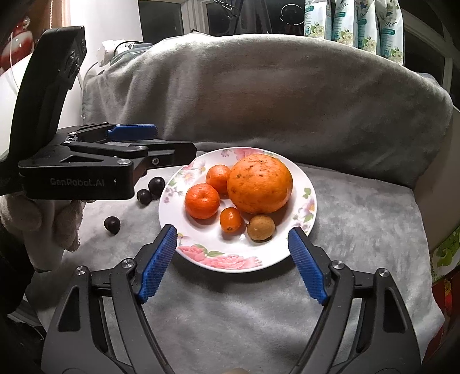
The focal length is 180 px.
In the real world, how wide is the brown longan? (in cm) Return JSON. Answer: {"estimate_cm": 2.9}
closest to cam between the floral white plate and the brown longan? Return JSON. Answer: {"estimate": "brown longan"}
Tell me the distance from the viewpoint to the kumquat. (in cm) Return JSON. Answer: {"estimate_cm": 18.0}
